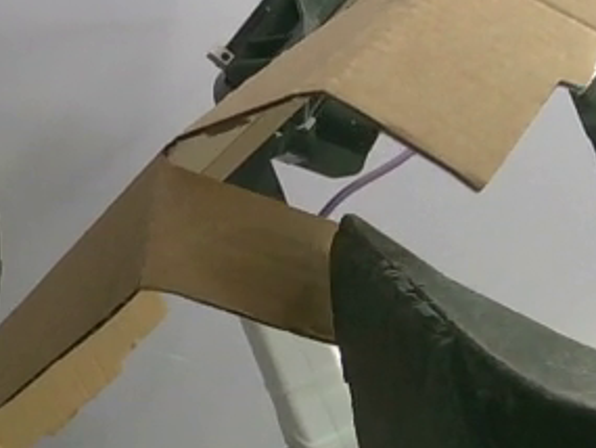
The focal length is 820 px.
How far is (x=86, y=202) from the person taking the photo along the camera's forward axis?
0.834 meters

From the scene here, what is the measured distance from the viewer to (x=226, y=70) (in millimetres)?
502

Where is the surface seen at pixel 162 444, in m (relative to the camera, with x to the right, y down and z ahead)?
(-0.147, 0.234, 0.896)

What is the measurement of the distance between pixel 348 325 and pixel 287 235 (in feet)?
0.084

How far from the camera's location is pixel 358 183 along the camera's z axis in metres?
0.911

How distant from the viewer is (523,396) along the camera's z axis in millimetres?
74

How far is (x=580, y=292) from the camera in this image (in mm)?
1044

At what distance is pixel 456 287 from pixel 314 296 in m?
0.042

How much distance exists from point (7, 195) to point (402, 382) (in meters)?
0.764

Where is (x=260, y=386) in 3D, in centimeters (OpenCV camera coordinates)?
(-4.4, 17.6, 93.4)

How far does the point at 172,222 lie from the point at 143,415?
780 mm

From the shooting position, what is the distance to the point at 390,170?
93.3 centimetres

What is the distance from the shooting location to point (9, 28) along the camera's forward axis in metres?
0.796

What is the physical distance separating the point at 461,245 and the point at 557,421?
0.929m

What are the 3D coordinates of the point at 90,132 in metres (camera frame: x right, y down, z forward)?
(-0.215, -0.094, 0.830)

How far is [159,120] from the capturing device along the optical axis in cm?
85.5

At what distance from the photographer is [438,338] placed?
9.4 centimetres

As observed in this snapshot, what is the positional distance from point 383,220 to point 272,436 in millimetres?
267
